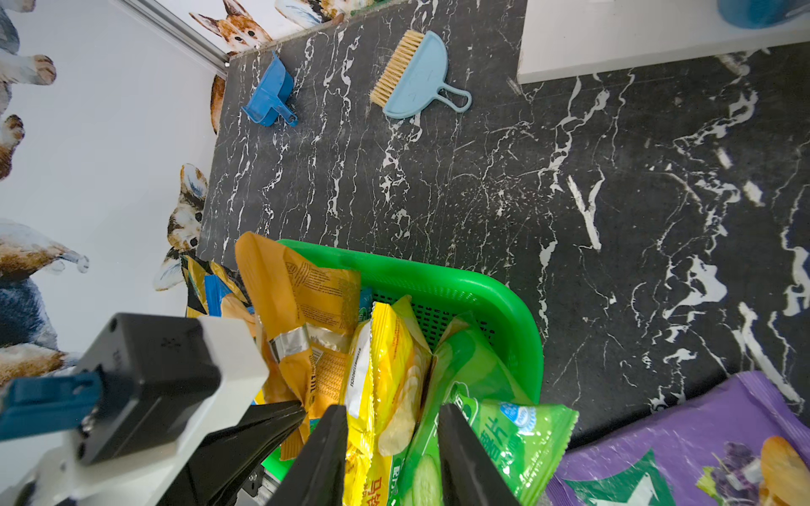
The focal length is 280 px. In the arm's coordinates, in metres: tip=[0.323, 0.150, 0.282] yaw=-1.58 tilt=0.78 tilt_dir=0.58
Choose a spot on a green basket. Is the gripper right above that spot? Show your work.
Green basket: pixel (445, 290)
Where the gripper would land: (487, 353)
Error right in the image ≈ -0.046 m
Error up in the image ≈ 0.051 m
Image right, in the arm's axes = (cos(yaw), sin(yaw)) = (cos(-1.58), sin(-1.58)) = (-0.009, -1.000)
Image up, in the arm's axes = (-sin(yaw), cos(yaw)) = (1.000, -0.009)
Move = error right × image right + error up × image up = -0.046 × (-0.009, -1.000) + 0.051 × (1.000, -0.009) = (0.051, 0.046) m
Target = tip + move = (0.323, 0.150) + (0.051, 0.046) = (0.374, 0.196) m
Length of the move = √(0.051² + 0.046²) = 0.069 m
Lined up (within 0.02 m)? 0.069 ≥ 0.02, so no
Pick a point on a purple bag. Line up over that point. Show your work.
Purple bag: pixel (684, 457)
Where the gripper would land: (487, 353)
Error right in the image ≈ 0.137 m
Error up in the image ≈ -0.077 m
Image right, in the arm's axes = (cos(yaw), sin(yaw)) = (cos(-1.58), sin(-1.58)) = (-0.009, -1.000)
Image up, in the arm's axes = (-sin(yaw), cos(yaw)) = (1.000, -0.009)
Move = error right × image right + error up × image up = 0.137 × (-0.009, -1.000) + (-0.077) × (1.000, -0.009) = (-0.078, -0.136) m
Target = tip + move = (0.323, 0.150) + (-0.078, -0.136) = (0.245, 0.014) m
Length of the move = √((-0.078)² + (-0.136)²) = 0.157 m
Lined up to begin with (within 0.02 m)? 0.157 ≥ 0.02, so no
